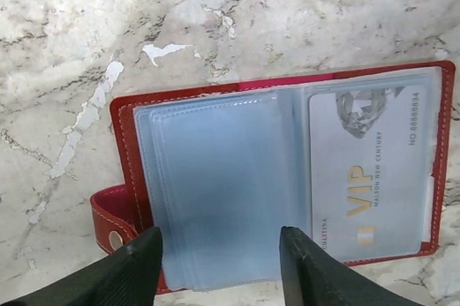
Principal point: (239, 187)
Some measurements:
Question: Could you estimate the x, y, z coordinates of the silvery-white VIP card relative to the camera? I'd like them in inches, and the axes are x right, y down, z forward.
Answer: (2.4, -1.1, 6.9)

